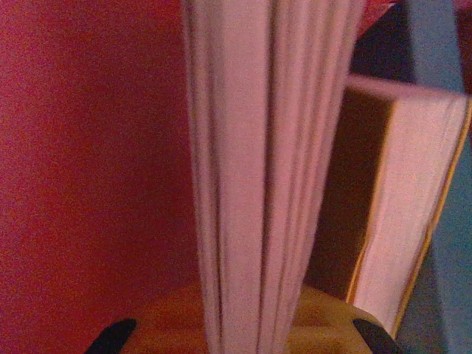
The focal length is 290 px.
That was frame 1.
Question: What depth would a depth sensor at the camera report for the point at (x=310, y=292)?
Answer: about 7.3 centimeters

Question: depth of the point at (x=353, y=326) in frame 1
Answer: about 5.8 centimeters

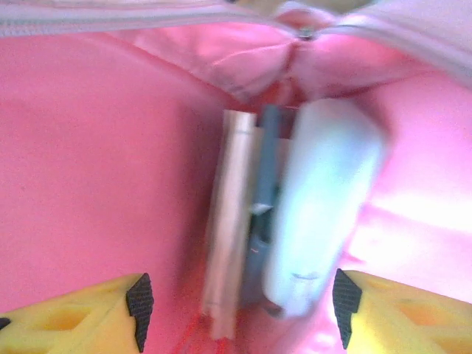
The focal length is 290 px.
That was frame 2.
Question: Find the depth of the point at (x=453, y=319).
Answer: about 6.2 centimeters

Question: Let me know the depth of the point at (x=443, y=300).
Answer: about 6.9 centimeters

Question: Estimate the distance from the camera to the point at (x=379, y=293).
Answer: about 7.3 centimeters

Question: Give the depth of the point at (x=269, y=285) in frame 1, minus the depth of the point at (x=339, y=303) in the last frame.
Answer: -3.4 centimeters

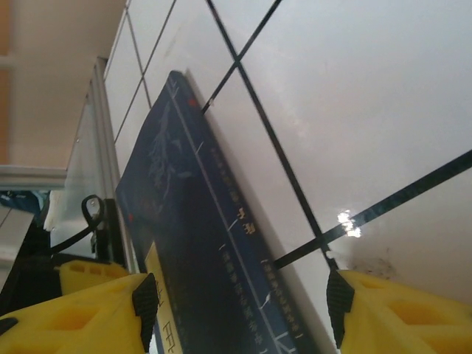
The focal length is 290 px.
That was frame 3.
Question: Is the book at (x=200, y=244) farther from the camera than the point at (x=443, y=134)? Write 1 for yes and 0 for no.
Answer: 1

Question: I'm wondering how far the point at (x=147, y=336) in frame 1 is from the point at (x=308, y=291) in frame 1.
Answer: about 3.9 centimeters

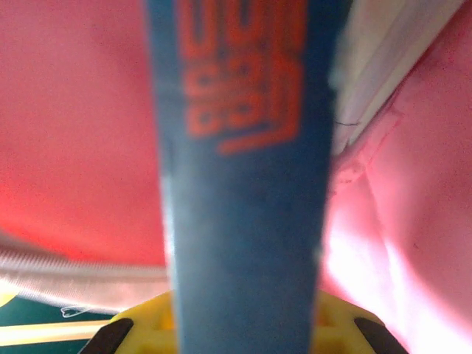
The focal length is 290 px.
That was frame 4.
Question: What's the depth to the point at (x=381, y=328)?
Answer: about 5.7 centimeters

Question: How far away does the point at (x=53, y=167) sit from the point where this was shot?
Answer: about 14.4 centimeters

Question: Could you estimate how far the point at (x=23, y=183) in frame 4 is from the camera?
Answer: about 13.8 centimeters

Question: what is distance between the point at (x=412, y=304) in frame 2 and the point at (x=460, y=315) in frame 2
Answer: about 0.9 centimeters

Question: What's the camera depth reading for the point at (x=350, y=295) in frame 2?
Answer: about 8.0 centimeters

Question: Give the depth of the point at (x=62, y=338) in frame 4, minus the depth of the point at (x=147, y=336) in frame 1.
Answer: 58.7 centimeters

